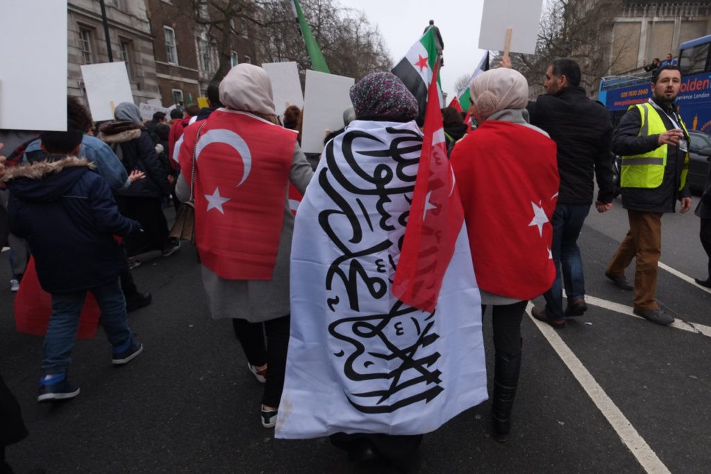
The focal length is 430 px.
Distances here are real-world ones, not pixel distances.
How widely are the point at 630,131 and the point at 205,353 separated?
3807mm

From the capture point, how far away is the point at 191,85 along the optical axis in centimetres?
3044

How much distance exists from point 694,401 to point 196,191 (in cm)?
313

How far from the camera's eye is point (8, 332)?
3803 millimetres

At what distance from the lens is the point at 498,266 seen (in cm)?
211

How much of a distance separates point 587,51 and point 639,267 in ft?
141

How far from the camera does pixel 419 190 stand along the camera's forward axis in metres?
1.58

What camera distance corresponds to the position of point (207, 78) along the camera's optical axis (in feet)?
108

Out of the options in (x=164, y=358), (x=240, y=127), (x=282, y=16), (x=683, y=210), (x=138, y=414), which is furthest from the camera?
(x=282, y=16)

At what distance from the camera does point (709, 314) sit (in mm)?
3799

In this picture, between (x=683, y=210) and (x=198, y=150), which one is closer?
(x=198, y=150)

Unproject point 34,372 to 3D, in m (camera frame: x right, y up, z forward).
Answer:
(-2.33, -0.98, 3.15)

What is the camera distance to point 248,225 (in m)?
2.20

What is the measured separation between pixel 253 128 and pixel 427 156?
100 cm

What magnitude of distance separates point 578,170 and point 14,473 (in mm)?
3753

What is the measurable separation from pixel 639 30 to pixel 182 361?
51242mm

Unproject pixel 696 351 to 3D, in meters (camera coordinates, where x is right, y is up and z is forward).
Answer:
(2.48, -0.84, 3.16)

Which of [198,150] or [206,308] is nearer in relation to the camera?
[198,150]

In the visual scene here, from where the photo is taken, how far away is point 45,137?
2.64 metres

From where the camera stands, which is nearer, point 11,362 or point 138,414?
point 138,414

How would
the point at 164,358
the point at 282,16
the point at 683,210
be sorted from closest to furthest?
the point at 164,358, the point at 683,210, the point at 282,16

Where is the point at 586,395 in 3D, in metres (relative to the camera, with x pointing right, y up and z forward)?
(1.42, -0.98, 2.66)

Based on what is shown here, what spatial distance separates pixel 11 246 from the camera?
4.23 metres
